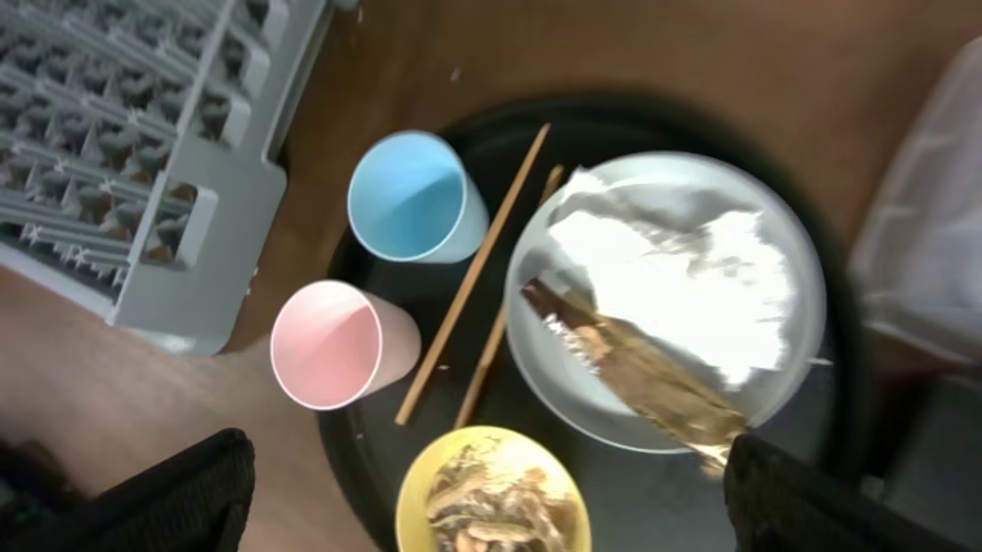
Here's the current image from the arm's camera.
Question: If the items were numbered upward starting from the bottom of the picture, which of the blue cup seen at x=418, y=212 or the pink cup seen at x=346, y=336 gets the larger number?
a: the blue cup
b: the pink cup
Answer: a: the blue cup

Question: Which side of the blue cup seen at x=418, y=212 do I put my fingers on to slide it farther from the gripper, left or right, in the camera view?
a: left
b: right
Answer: b: right

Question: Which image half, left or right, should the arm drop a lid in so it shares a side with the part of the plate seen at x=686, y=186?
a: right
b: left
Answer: a: right

